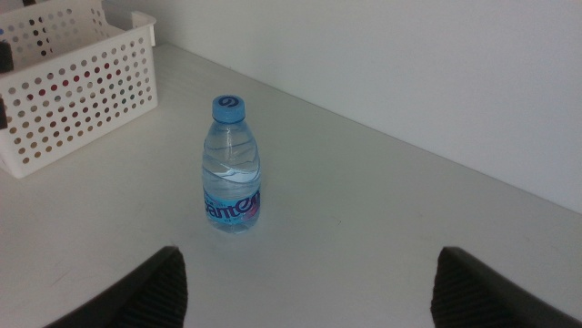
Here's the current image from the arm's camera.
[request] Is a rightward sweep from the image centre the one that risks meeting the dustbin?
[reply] no
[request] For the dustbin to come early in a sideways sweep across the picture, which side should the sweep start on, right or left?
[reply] left
